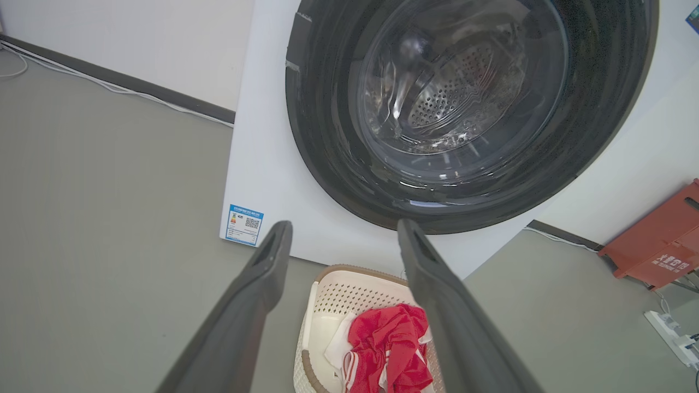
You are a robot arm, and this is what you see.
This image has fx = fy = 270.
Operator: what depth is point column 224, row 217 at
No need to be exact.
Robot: ~0.59 meters
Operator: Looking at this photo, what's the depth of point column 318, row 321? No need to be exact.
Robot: ~0.55 meters
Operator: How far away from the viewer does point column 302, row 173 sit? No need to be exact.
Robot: ~0.51 meters
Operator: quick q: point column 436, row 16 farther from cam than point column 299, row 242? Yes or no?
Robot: no
